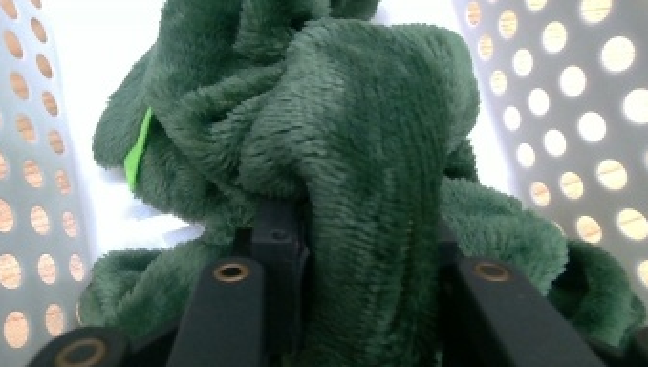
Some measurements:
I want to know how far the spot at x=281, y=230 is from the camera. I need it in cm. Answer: 7.9 centimetres, roughly.
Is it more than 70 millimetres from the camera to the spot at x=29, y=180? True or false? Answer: true
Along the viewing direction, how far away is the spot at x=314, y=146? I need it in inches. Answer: It's about 3.0 inches away.
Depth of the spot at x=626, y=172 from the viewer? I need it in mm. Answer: About 114 millimetres from the camera.
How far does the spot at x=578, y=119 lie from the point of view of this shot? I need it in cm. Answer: The depth is 12.4 centimetres.
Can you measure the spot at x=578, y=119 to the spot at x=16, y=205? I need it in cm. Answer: Best guess: 15.8 centimetres.
